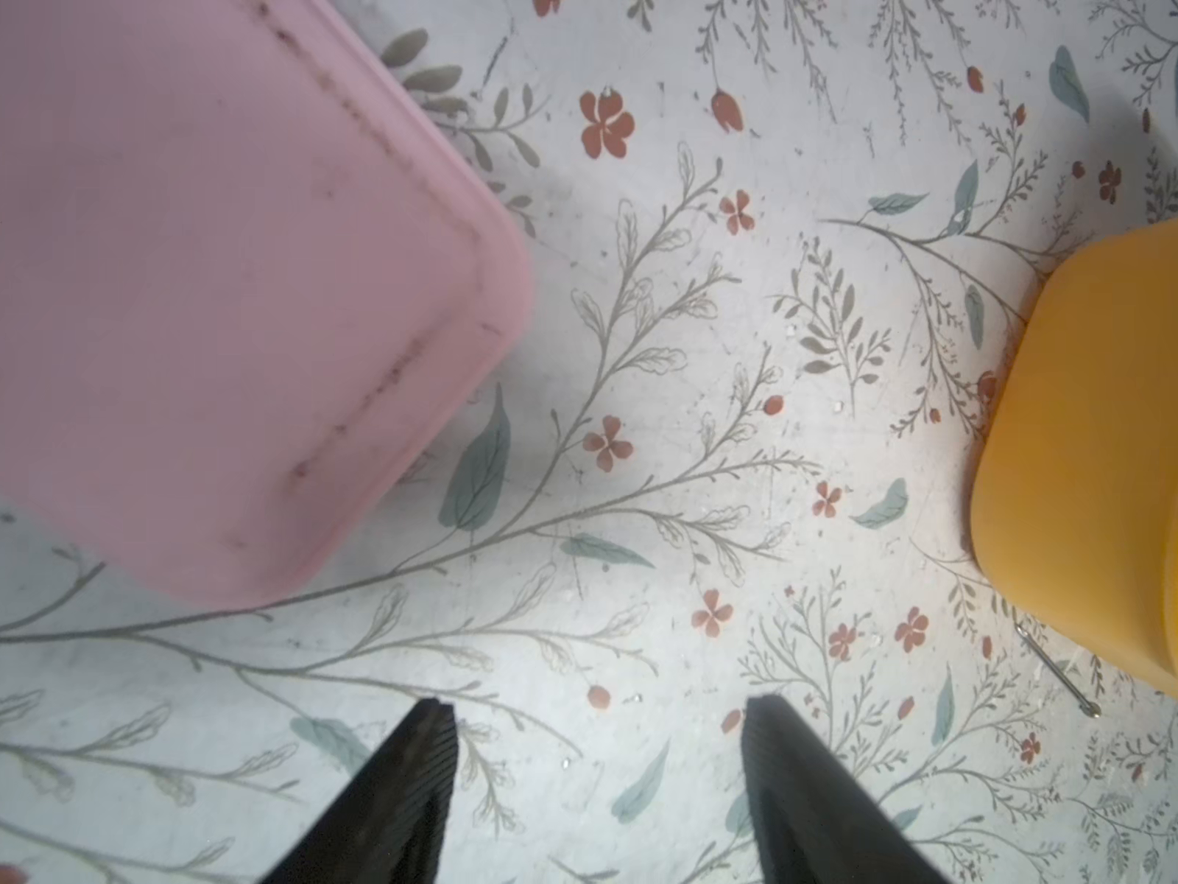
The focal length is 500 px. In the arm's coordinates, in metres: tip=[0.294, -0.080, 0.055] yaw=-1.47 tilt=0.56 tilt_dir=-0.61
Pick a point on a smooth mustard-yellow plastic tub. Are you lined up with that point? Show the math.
Smooth mustard-yellow plastic tub: pixel (1146, 421)
Where the gripper would land: (534, 631)
Error right in the image ≈ 0.169 m
Error up in the image ≈ 0.052 m
Image right, in the arm's axes = (cos(yaw), sin(yaw)) = (cos(-1.47), sin(-1.47)) = (0.101, -0.995)
Image up, in the arm's axes = (-sin(yaw), cos(yaw)) = (0.995, 0.101)
Move = error right × image right + error up × image up = 0.169 × (0.101, -0.995) + 0.052 × (0.995, 0.101) = (0.069, -0.163) m
New position = tip + move = (0.294, -0.080) + (0.069, -0.163) = (0.363, -0.243) m
Distance to move = √(0.069² + (-0.163)²) = 0.177 m
Lined up (within 0.02 m)? 0.177 ≥ 0.02, so no
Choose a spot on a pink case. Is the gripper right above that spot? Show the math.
Pink case: pixel (208, 271)
Where the gripper would land: (534, 631)
Error right in the image ≈ -0.061 m
Error up in the image ≈ 0.077 m
Image right, in the arm's axes = (cos(yaw), sin(yaw)) = (cos(-1.47), sin(-1.47)) = (0.101, -0.995)
Image up, in the arm's axes = (-sin(yaw), cos(yaw)) = (0.995, 0.101)
Move = error right × image right + error up × image up = -0.061 × (0.101, -0.995) + 0.077 × (0.995, 0.101) = (0.070, 0.068) m
New position = tip + move = (0.294, -0.080) + (0.070, 0.068) = (0.364, -0.012) m
Distance to move = √(0.070² + 0.068²) = 0.098 m
Lined up (within 0.02 m)? 0.098 ≥ 0.02, so no
